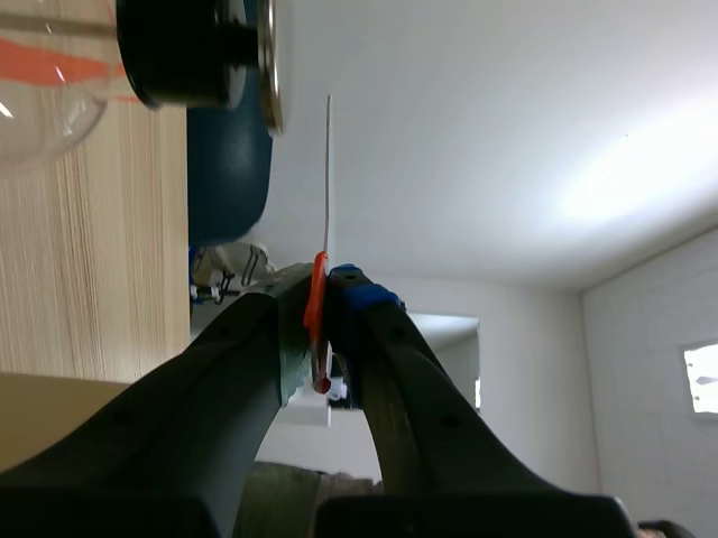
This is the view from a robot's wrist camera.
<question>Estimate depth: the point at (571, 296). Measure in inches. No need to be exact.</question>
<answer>95</answer>
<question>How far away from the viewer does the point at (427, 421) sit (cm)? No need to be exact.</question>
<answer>6</answer>
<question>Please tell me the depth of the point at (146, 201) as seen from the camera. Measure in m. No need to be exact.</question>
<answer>0.38</answer>
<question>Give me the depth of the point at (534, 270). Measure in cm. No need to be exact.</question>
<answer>219</answer>
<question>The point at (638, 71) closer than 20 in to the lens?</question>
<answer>no</answer>
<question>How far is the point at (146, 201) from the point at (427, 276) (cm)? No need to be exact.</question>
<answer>205</answer>
